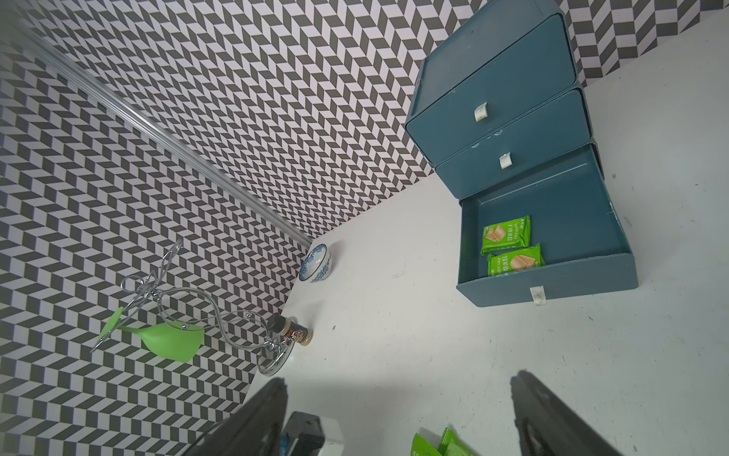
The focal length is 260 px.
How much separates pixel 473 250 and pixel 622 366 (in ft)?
0.66

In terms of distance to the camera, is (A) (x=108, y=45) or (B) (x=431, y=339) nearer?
(B) (x=431, y=339)

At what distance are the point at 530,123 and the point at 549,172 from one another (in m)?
0.11

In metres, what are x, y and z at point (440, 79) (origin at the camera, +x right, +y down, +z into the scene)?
(0.082, -0.189, 0.328)

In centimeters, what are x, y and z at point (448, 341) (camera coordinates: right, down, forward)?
(10.3, 14.0, 36.6)

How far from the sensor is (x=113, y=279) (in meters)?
0.61

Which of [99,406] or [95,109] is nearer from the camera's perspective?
[99,406]

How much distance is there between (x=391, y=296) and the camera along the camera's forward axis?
0.49m

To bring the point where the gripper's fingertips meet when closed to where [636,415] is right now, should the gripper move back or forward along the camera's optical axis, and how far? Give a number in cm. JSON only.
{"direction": "forward", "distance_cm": 12.5}

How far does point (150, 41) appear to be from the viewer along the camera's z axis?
1.830 feet

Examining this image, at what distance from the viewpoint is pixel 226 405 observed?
2.312 ft

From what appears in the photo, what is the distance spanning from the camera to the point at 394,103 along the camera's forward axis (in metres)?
0.57

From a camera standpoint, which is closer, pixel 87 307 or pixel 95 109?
pixel 87 307

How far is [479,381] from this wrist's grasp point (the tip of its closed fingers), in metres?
0.27

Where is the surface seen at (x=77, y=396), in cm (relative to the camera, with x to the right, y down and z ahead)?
(-62.5, 30.9, 52.9)

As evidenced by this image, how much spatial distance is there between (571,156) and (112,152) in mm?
1001

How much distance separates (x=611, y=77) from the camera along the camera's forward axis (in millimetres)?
432

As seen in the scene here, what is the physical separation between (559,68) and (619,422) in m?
0.32

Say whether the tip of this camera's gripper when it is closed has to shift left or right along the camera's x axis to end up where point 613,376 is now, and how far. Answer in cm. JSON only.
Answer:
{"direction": "right", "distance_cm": 21.9}

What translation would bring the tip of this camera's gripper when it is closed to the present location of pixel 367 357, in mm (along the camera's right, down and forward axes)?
(-22, 146, 352)

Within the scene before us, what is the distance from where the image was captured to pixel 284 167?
77.0 centimetres

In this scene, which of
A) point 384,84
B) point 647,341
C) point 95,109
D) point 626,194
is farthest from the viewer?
point 95,109

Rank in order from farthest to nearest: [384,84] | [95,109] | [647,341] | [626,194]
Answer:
[95,109], [384,84], [626,194], [647,341]

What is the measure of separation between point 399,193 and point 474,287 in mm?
385

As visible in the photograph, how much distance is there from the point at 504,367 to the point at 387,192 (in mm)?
542

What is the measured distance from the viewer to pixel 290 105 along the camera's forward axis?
24.37 inches

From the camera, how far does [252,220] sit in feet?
2.90
